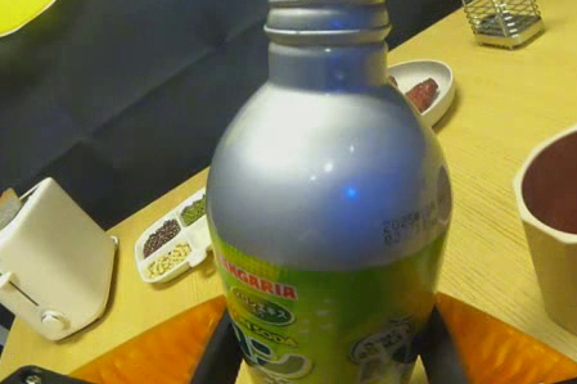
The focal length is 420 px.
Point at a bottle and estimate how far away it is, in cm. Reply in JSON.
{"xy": [328, 207], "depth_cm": 8.4}
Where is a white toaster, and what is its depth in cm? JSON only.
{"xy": [43, 274], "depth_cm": 34.1}
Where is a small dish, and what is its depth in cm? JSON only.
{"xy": [424, 89], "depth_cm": 51.1}
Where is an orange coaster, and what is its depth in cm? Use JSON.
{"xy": [165, 358], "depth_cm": 9.5}
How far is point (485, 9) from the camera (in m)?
0.593
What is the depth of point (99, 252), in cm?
47.4
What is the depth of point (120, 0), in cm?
63.7
